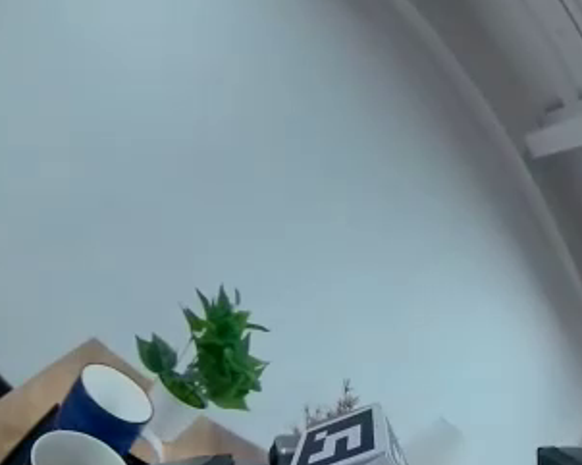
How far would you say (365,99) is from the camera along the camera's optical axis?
4.372ft

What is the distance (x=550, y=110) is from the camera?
1.296 metres

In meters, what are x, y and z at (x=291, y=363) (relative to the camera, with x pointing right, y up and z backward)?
(-0.016, -0.525, -1.119)

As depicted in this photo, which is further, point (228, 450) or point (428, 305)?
point (428, 305)

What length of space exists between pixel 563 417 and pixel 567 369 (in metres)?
0.460

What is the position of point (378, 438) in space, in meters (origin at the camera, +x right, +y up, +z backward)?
(0.042, -0.110, -0.125)

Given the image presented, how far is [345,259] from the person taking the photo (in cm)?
121.5

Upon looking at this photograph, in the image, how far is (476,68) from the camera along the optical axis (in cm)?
131.8

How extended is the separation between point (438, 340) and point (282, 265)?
2.743ft

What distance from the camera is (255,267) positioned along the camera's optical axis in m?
1.169

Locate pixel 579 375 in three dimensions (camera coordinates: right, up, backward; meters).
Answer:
(2.242, -1.053, -1.364)

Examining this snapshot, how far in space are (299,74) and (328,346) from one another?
1.199m

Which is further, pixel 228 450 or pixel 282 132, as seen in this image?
pixel 282 132

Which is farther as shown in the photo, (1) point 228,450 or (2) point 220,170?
(2) point 220,170

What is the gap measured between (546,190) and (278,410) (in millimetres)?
1894

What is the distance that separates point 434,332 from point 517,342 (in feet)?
2.186

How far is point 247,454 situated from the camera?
0.574 m

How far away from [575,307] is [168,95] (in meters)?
2.748

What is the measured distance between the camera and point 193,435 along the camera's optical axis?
20.57 inches

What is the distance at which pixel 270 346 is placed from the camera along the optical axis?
1.123 metres

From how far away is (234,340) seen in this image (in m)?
0.511
